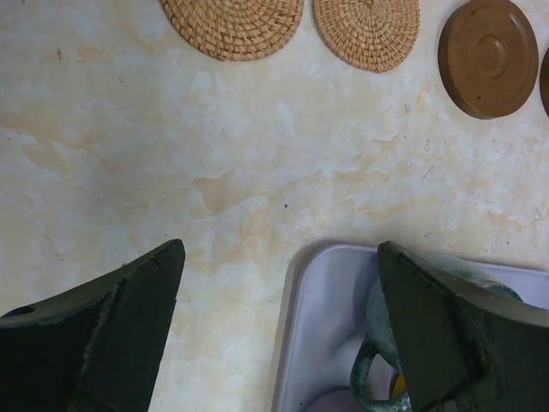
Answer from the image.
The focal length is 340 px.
For point (298, 276) versus point (99, 171), closer to the camera is point (99, 171).
The camera sees the woven coasters at (232, 26) at a depth of 9.3 inches.
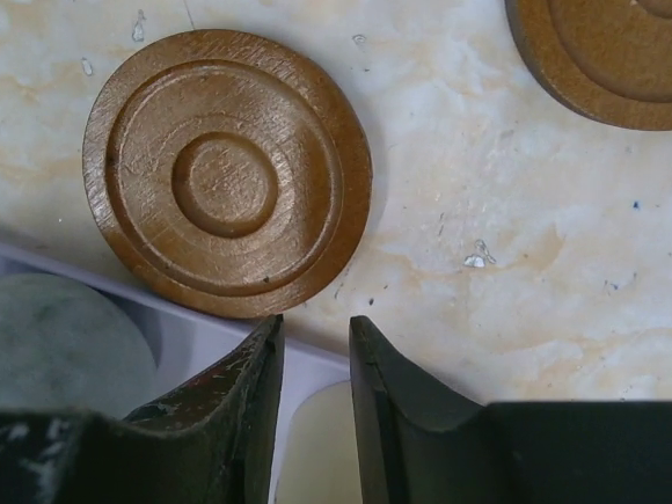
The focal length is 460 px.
For the cream cup at (316, 464) versus point (30, 386), closer to the camera is point (30, 386).
The camera sees the wooden coaster at (227, 174) at a depth of 6.8 inches.
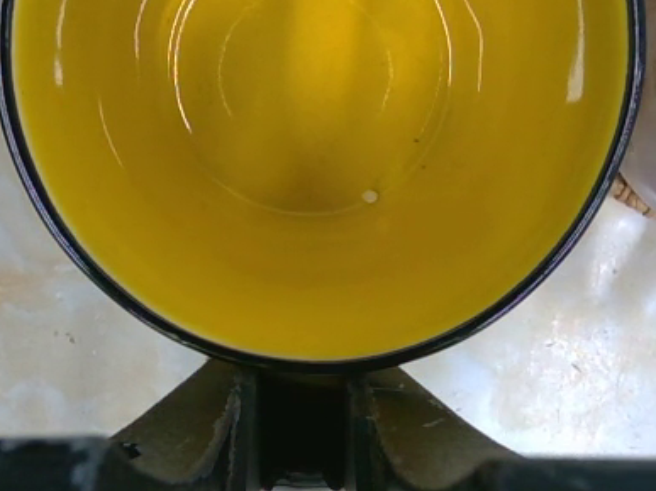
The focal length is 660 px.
For the yellow-orange cup at (311, 88) versus point (111, 478), closer to the camera is point (111, 478).
The camera sees point (256, 302) at a depth of 4.2 inches.
